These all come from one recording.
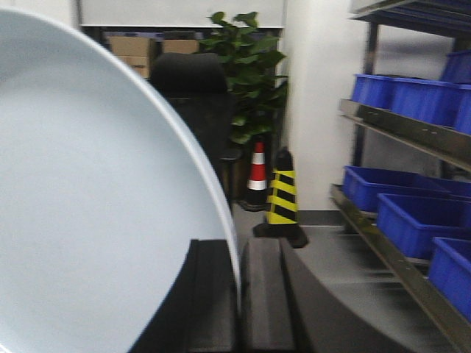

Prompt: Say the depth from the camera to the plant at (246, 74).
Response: 2.45 m

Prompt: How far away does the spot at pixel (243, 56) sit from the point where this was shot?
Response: 2.44 m

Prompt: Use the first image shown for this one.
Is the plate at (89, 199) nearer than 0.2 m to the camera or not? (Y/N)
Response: Y

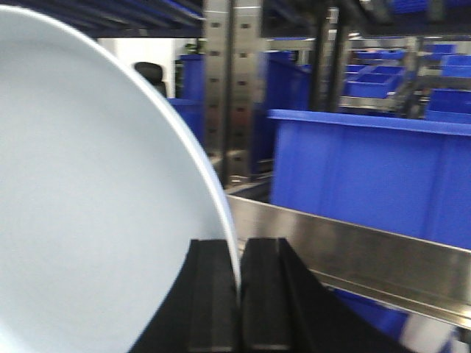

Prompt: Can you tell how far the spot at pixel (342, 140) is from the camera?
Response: 0.52 m

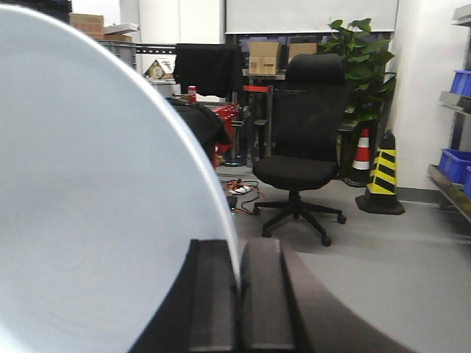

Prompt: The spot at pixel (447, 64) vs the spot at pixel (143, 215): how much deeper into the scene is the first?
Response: 2.42 m

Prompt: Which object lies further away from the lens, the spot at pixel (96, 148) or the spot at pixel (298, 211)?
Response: the spot at pixel (298, 211)

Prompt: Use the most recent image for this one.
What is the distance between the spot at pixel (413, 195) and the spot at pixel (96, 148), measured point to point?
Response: 3.08 m

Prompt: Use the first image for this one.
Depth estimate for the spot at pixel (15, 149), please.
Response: 0.14 m

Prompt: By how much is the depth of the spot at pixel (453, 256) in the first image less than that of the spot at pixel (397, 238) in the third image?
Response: 1.10 m

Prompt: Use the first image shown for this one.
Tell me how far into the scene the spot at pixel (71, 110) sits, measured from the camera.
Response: 0.14 m

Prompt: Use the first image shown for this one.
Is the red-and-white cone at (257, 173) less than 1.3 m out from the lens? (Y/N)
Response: N

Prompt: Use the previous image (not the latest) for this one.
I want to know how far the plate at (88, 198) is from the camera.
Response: 0.15 m

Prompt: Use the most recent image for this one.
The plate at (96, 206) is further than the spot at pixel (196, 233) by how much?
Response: 0.02 m

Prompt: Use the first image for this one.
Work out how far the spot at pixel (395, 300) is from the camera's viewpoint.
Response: 1.78 m

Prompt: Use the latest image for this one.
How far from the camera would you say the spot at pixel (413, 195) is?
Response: 2.85 m

